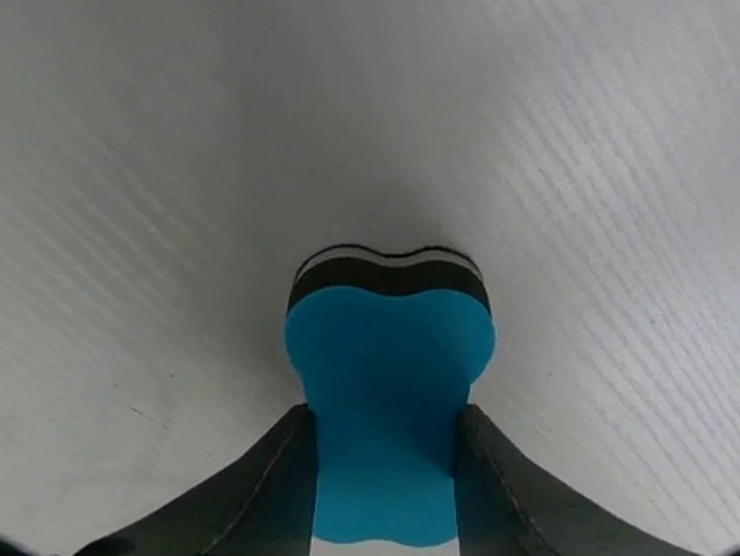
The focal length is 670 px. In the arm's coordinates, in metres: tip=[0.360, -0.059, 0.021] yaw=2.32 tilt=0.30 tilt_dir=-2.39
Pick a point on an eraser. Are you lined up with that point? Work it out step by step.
Eraser: at (384, 403)
Going straight down, the gripper lands at: (383, 420)
Gap right in the image: about 0.001 m
Gap up in the image: about 0.010 m
Image right, in the arm's axes = (cos(yaw), sin(yaw)) = (cos(2.32), sin(2.32)) = (-0.681, 0.732)
Image up, in the arm's axes = (-sin(yaw), cos(yaw)) = (-0.732, -0.681)
Move = gap right * image right + gap up * image up = 0.001 * (-0.681, 0.732) + 0.010 * (-0.732, -0.681) = (-0.008, -0.006) m
Target = tip + move = (0.360, -0.059) + (-0.008, -0.006) = (0.352, -0.065) m
Length of the move = sqrt((-0.008)^2 + (-0.006)^2) = 0.010 m
Lined up (within 0.02 m)? 0.010 < 0.02, so yes
